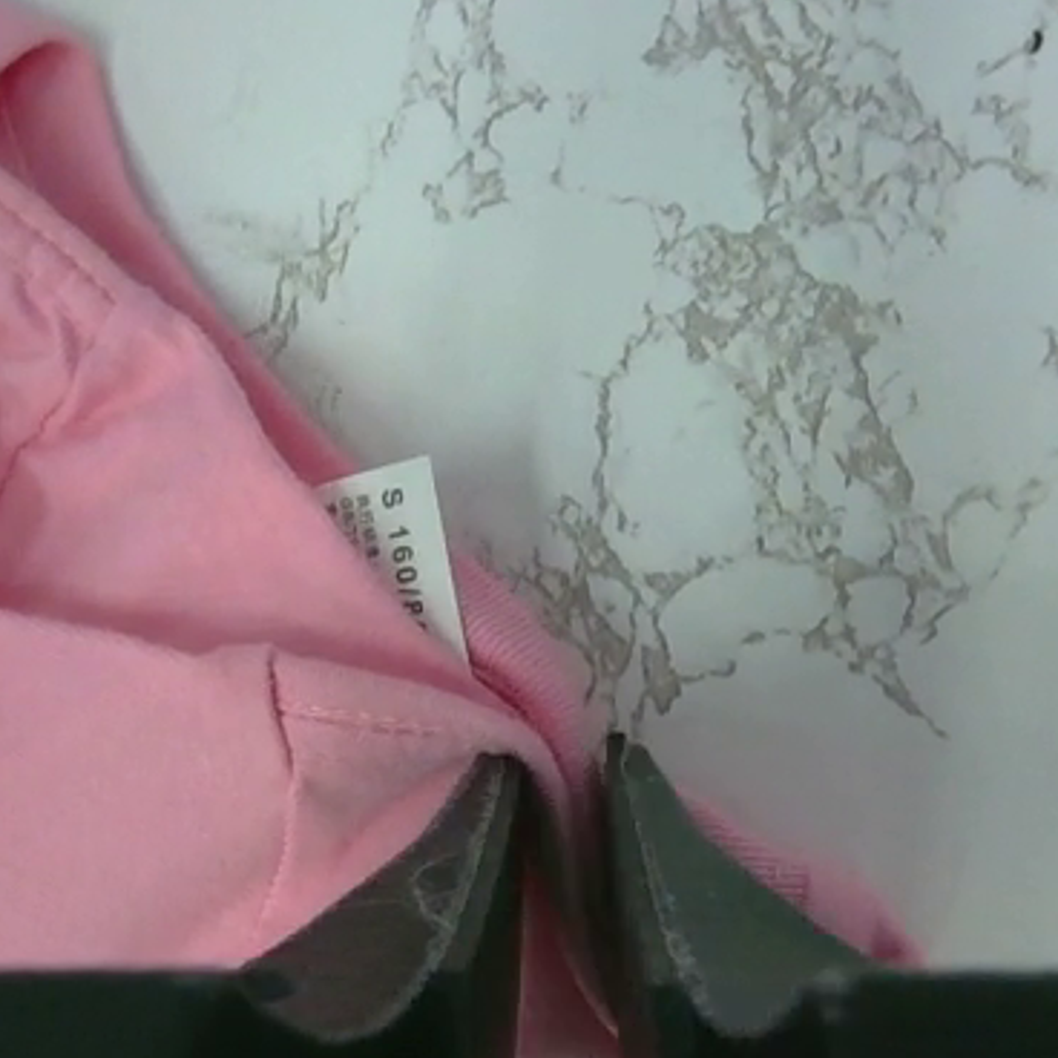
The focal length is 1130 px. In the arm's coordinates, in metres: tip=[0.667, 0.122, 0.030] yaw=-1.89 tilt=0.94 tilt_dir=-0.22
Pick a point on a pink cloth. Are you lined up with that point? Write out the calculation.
Pink cloth: pixel (44, 685)
Where the gripper would land if it went straight down: (564, 771)
Error right in the image ≈ -0.071 m
Error up in the image ≈ 0.012 m
Image right, in the arm's axes = (cos(yaw), sin(yaw)) = (cos(-1.89), sin(-1.89)) = (-0.314, -0.949)
Image up, in the arm's axes = (-sin(yaw), cos(yaw)) = (0.949, -0.314)
Move = error right * image right + error up * image up = -0.071 * (-0.314, -0.949) + 0.012 * (0.949, -0.314) = (0.034, 0.064) m
Target = tip + move = (0.667, 0.122) + (0.034, 0.064) = (0.701, 0.186) m
Length of the move = sqrt(0.034^2 + 0.064^2) = 0.072 m
Lined up (within 0.02 m)? 0.072 >= 0.02, so no
